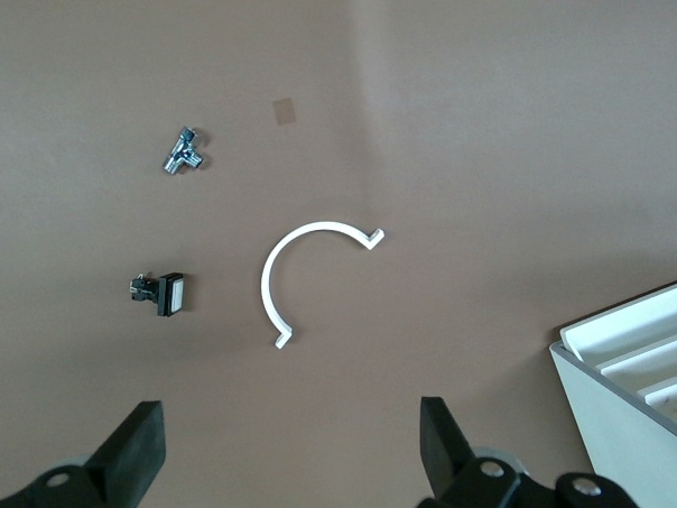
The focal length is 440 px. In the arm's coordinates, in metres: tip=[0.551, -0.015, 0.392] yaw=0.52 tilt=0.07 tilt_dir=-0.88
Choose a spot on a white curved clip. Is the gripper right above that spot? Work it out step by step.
White curved clip: pixel (320, 227)
Where the gripper would land: (310, 242)
Error right in the image ~ 0.013 m
Error up in the image ~ 0.020 m
Image right, in the arm's axes = (cos(yaw), sin(yaw)) = (cos(0.52), sin(0.52)) = (0.868, 0.497)
Image up, in the arm's axes = (-sin(yaw), cos(yaw)) = (-0.497, 0.868)
Move = error right * image right + error up * image up = 0.013 * (0.868, 0.497) + 0.020 * (-0.497, 0.868) = (0.001, 0.024) m
New position = tip + move = (0.551, -0.015) + (0.001, 0.024) = (0.552, 0.009) m
Distance to move = sqrt(0.001**2 + 0.024**2) = 0.024 m
Lined up (within 0.02 m)? 0.024 >= 0.02, so no
